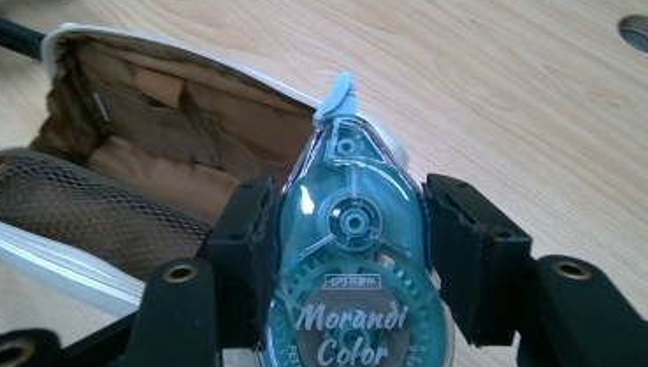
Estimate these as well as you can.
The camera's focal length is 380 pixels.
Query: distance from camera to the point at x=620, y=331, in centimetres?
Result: Approximately 5.2 centimetres
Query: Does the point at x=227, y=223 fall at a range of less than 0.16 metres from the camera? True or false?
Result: True
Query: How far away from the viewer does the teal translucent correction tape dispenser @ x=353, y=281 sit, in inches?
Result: Approximately 3.0 inches
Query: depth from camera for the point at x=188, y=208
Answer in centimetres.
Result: Approximately 25.4 centimetres
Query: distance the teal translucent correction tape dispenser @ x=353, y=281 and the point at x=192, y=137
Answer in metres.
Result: Approximately 0.185 metres
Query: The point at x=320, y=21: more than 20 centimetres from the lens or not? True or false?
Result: True
